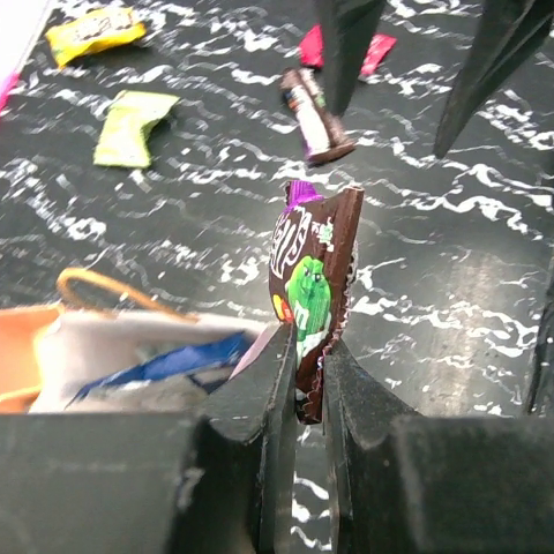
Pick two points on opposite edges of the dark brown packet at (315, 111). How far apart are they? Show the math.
Actual size ≈ 11.5 cm
Opposite edges: (300, 70), (334, 159)
Size in the image = sqrt((334 - 300)^2 + (159 - 70)^2) = 95 px
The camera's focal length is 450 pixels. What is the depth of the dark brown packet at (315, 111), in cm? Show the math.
Depth = focal length * actual size / size in the image = 450 * 11.5 / 95 = 54.5 cm
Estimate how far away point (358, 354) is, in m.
0.483
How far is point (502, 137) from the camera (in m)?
0.532
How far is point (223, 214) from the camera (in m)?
0.527
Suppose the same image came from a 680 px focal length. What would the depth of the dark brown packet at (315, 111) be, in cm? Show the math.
Depth = focal length * actual size / size in the image = 680 * 11.5 / 95 = 82.3 cm
